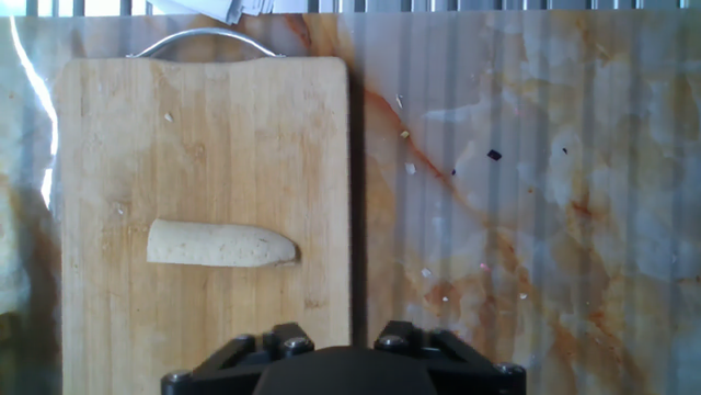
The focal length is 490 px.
**Question:** Pixel [366, 246] and pixel [424, 238]: distance in centimeters? Answer in JSON.
**Answer:** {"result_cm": 5.1}

**Question:** Find the depth of pixel [620, 309]. [centimeters] Answer in JSON.
**Answer:** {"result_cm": 43.1}

**Question:** Can you tell how far pixel [366, 246] is from the camera in centimeters? Answer in JSON.
**Answer:** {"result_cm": 42.6}

